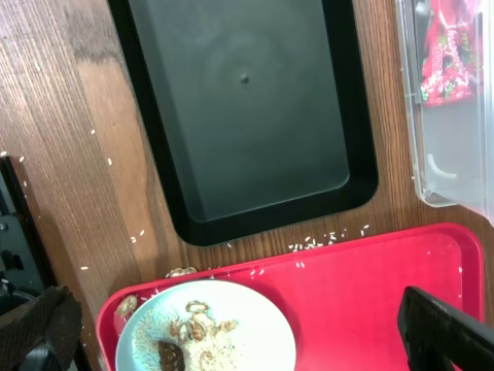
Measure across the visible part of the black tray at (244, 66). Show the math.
Actual size ≈ 20.8 cm
Opposite edges: (146, 126), (361, 71)
Apparent size = √((361 - 146)² + (126 - 71)²) = 222 px
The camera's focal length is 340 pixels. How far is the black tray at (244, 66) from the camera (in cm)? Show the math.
Depth = focal length × actual size / apparent size = 340 × 20.8 / 222 = 31.9 cm
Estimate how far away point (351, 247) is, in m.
0.354
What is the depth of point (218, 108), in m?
0.314
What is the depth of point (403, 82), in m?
0.324
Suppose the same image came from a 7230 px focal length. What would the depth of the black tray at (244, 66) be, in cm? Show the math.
Depth = focal length × actual size / apparent size = 7230 × 20.8 / 222 = 677.4 cm
